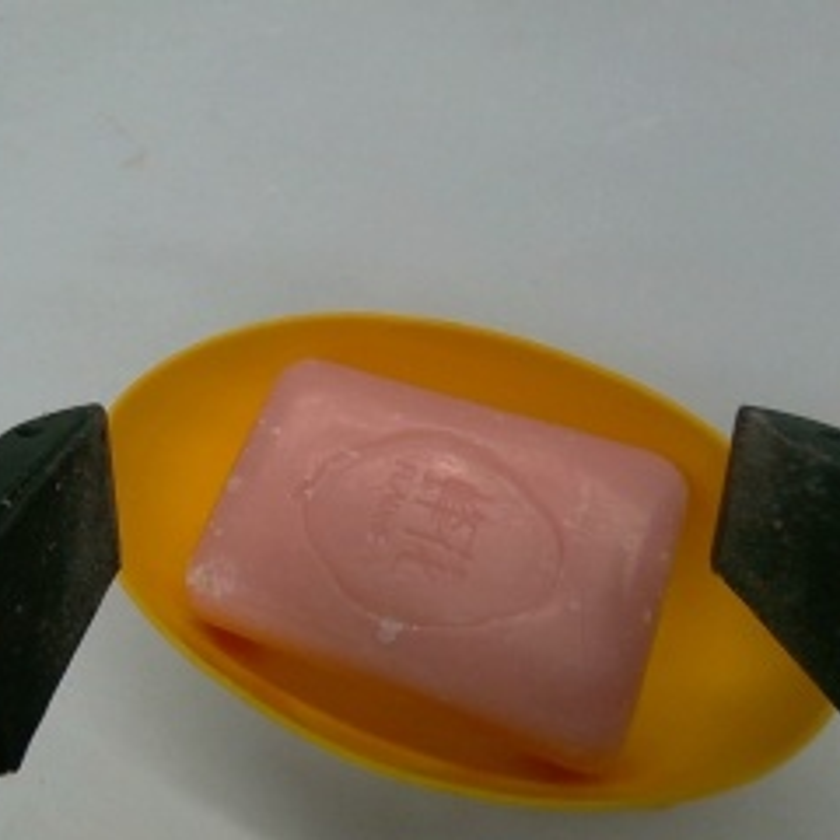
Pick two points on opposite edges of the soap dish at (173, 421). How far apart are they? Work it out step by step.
Real size ≈ 7.5 cm
Edge pixels: (423, 782), (521, 342)
Size in the image = √((521 − 423)² + (782 − 342)²) = 451 px
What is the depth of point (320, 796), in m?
0.160
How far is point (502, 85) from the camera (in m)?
0.242
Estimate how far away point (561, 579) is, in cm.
11.9
